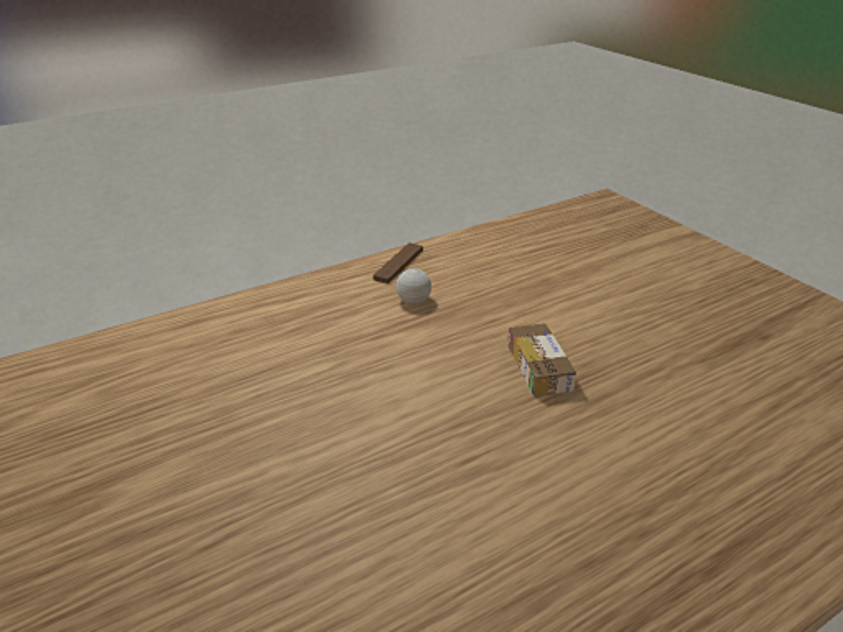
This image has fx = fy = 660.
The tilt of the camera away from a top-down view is 56 degrees.
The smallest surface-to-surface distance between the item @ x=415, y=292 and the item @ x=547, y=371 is 15.5 cm.
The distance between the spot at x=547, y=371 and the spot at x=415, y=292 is 26.0 cm.
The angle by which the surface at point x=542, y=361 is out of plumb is 90 degrees.
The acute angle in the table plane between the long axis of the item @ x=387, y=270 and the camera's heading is 27 degrees.
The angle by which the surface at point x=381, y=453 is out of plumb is 90 degrees.
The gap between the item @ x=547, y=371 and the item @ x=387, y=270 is 25.2 cm.
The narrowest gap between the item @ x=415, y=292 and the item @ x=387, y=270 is 4.4 cm.
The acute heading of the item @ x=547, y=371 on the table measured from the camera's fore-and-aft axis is 11 degrees.
